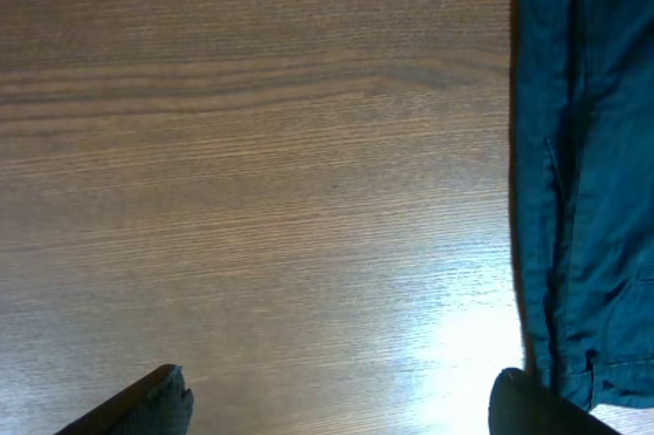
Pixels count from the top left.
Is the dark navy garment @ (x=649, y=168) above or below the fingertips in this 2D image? In the 2D image, the dark navy garment @ (x=649, y=168) is above the fingertips.
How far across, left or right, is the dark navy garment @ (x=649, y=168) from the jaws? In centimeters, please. With respect to the gripper tips, the lateral displacement of the dark navy garment @ (x=649, y=168) is 20.1 cm right.
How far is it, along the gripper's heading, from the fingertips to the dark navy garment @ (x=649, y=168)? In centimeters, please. Measured along the approach axis, the fingertips are short of the dark navy garment @ (x=649, y=168) by 20.8 cm.
